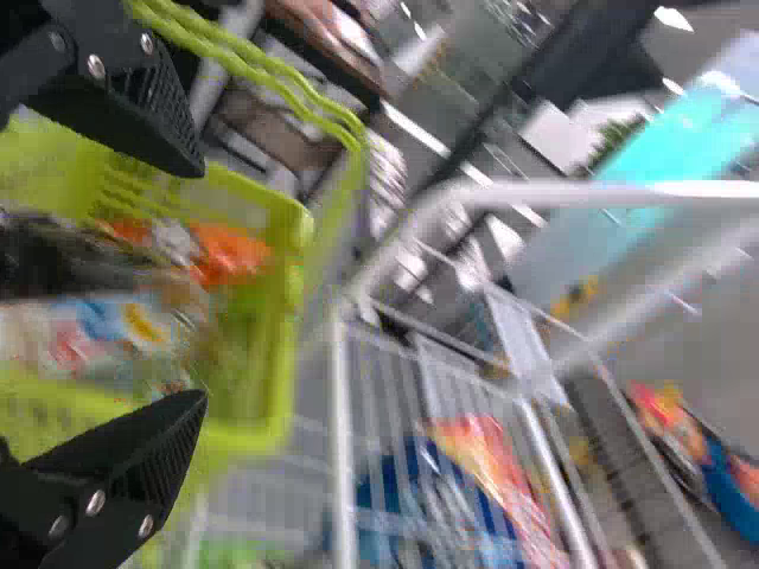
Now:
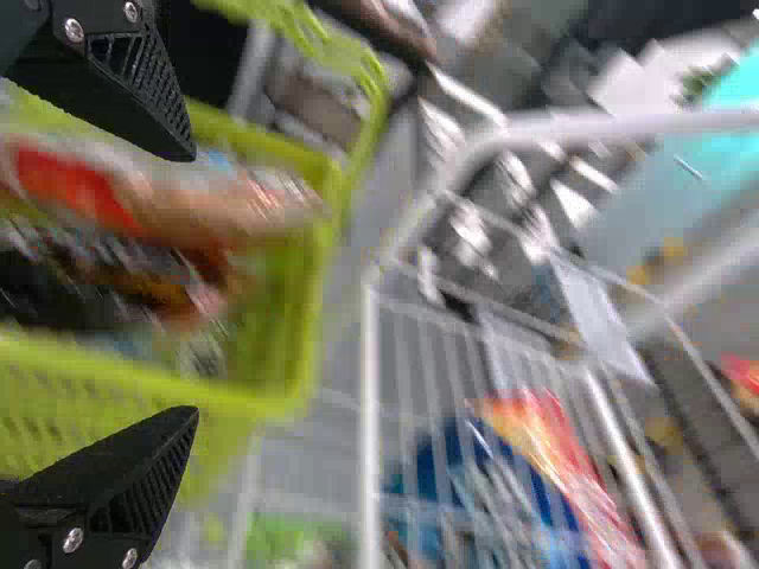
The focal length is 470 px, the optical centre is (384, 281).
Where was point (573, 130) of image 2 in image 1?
[523, 196]
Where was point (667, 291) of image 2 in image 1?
[590, 328]
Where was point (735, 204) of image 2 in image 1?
[645, 249]
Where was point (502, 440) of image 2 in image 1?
[451, 459]
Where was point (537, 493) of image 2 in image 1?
[482, 507]
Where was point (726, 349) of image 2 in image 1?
[635, 378]
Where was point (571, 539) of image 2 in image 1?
[509, 546]
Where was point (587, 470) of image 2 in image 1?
[522, 486]
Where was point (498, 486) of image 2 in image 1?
[446, 501]
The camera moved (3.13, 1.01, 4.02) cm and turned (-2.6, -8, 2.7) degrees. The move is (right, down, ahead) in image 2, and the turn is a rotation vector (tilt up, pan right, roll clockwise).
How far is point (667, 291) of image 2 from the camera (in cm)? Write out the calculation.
Same point in image 1: (590, 328)
Lens distortion: small
Without the rotation = (590, 328) rotated by (2.6, 8, -2.7) degrees = (675, 297)
Disparity in x = 675 − 667 = 8 px, too small to triangulate
Estimated depth ≈ 42.4 cm
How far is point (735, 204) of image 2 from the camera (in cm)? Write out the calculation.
Same point in image 1: (645, 249)
Lens distortion: small
Without the rotation = (645, 249) rotated by (2.6, 8, -2.7) degrees = (738, 208)
Disparity in y = 208 − 204 = 4 px, too small to triangulate
Estimated depth ≈ 161.5 cm
